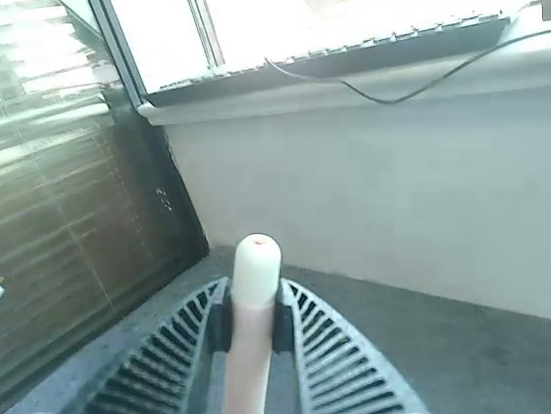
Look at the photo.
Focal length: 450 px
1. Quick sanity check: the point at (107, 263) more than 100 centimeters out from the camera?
no
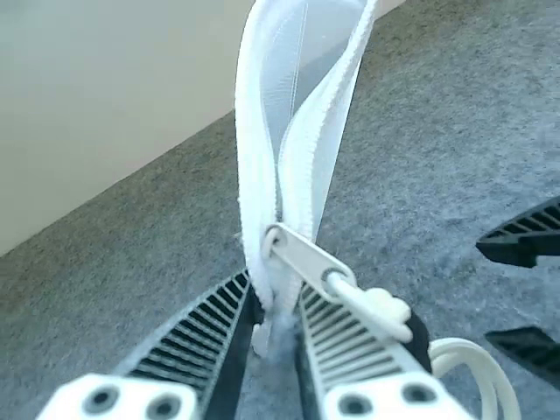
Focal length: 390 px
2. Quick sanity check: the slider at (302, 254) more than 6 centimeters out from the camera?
yes
